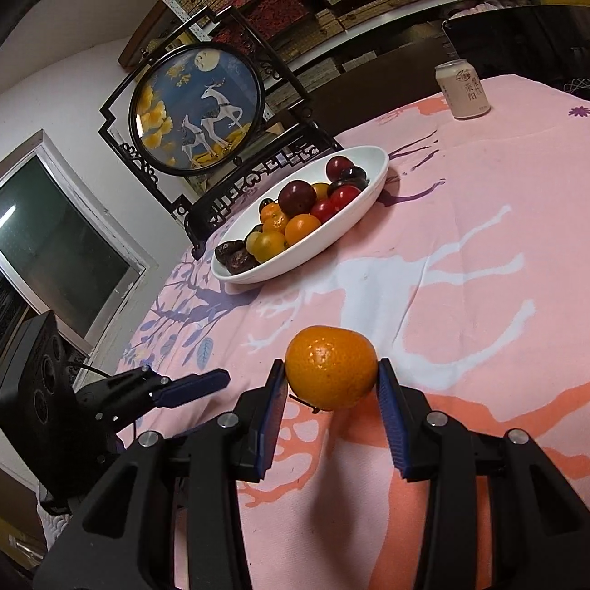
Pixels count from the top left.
What does the round orange mandarin seen at 331,366 measure across? (Unit: m) A rough figure will do. Return JSON. -> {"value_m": 0.04}
Give the depth of the tablecloth seen at 542,191 relative to the camera. (Unit: m) A rough figure will do. Return JSON. -> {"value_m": 0.16}
So which is further, the round orange mandarin seen at 331,366 or the bowl seen at 374,182? Return JSON. -> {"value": "bowl"}
